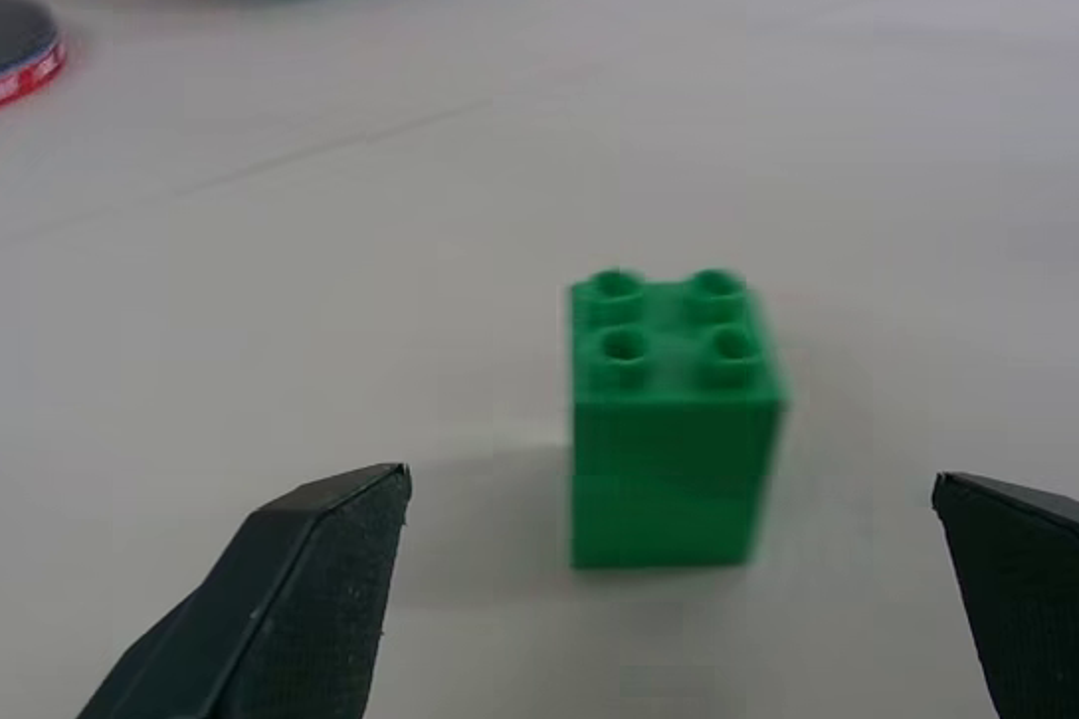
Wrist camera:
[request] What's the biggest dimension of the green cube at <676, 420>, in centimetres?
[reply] About 4.9 cm.
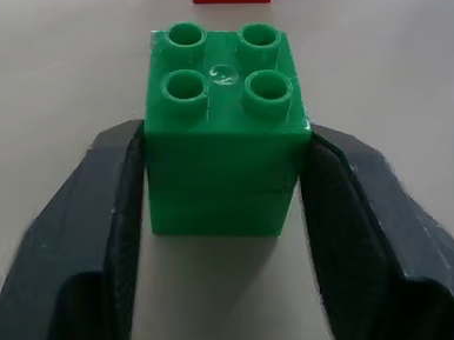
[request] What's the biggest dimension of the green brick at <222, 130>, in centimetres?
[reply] About 4.8 cm.
